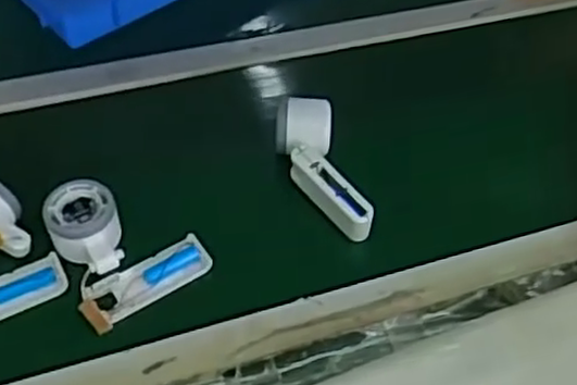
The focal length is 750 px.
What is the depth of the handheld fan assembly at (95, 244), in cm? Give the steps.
Opposite edges: (74, 179), (149, 305)
Actual span ≈ 12.9 cm
Span in pixels = √((149 - 74)² + (305 - 179)²) = 147 px
Depth = focal length · actual span / span in pixels = 750 · 12.9 / 147 = 65.8 cm
